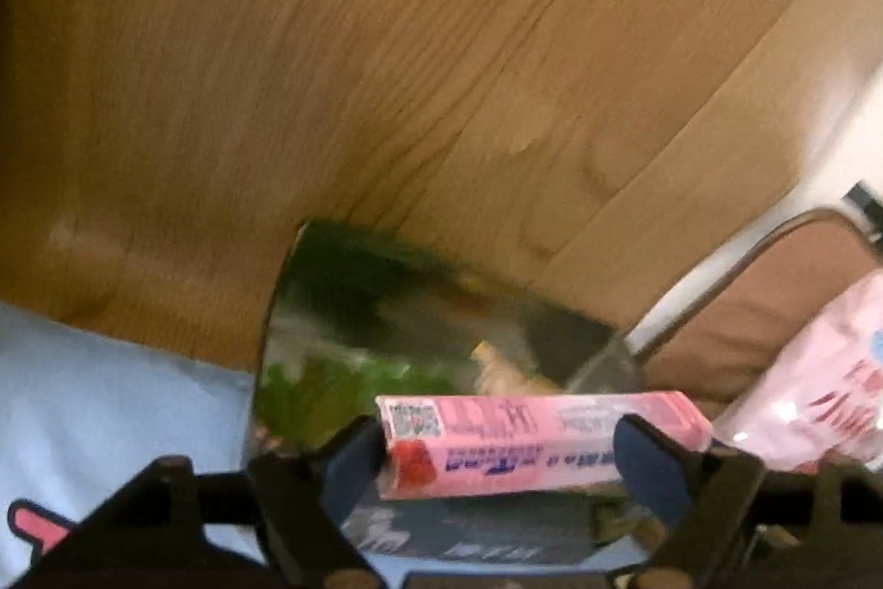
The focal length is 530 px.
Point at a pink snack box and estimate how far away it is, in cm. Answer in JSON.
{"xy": [448, 447], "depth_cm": 13.5}
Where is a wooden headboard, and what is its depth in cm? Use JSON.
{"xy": [555, 48], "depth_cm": 19.6}
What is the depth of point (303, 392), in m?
0.177
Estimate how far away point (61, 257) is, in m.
0.201
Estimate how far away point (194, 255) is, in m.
0.232
